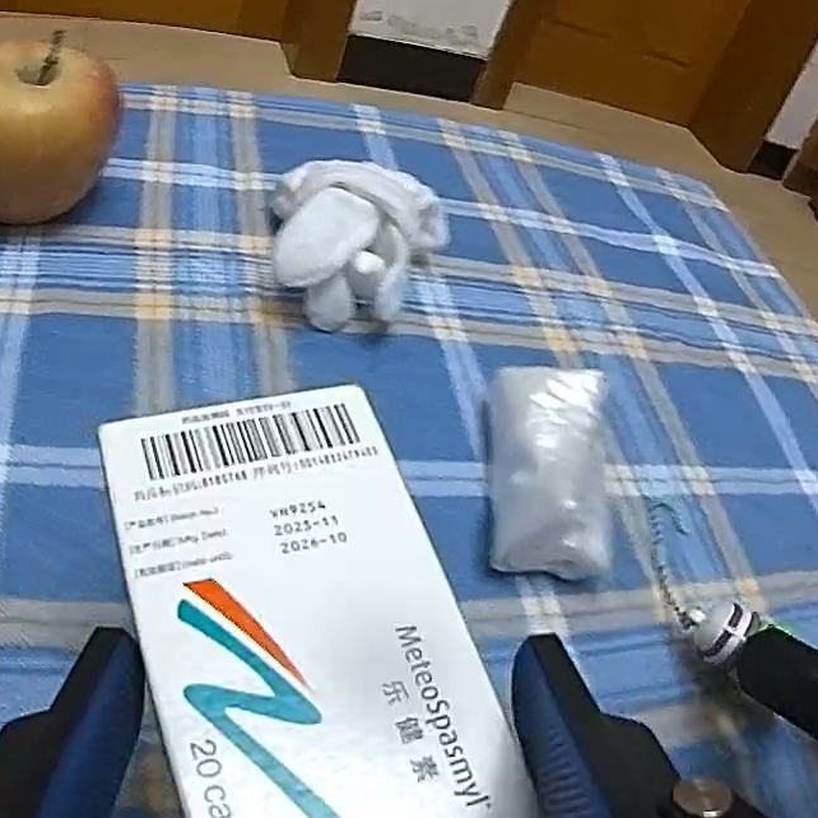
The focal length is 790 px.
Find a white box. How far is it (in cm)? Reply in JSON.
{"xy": [342, 744], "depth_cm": 10.3}
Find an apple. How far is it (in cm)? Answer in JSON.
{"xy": [29, 116], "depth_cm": 22.7}
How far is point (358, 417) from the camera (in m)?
0.137
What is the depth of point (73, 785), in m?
0.084
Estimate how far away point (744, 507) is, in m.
0.261
